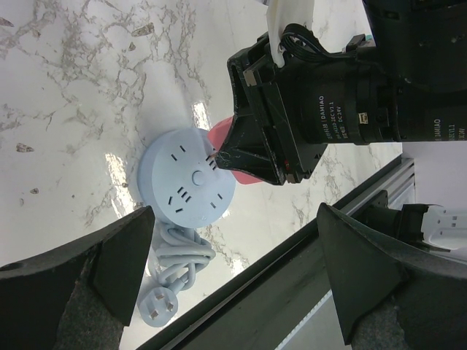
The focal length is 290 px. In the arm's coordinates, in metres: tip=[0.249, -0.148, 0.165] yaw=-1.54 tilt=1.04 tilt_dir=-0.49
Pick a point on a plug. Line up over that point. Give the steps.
Plug: at (157, 306)
Where the gripper would land: (129, 191)
Error right in the picture: about 0.021 m
Error up in the picture: about -0.113 m
Picture right, in the arm's axes = (cos(yaw), sin(yaw)) = (cos(-1.54), sin(-1.54)) = (0.031, -1.000)
Picture up, in the arm's axes = (-sin(yaw), cos(yaw)) = (1.000, 0.031)
Move = error right * picture right + error up * picture up = 0.021 * (0.031, -1.000) + (-0.113) * (1.000, 0.031) = (-0.112, -0.025) m
New position = tip + move = (0.249, -0.148) + (-0.112, -0.025) = (0.137, -0.173) m
Length of the move = sqrt((-0.112)^2 + (-0.025)^2) = 0.115 m
Lined up before the move (within 0.02 m)? 0.115 >= 0.02, so no
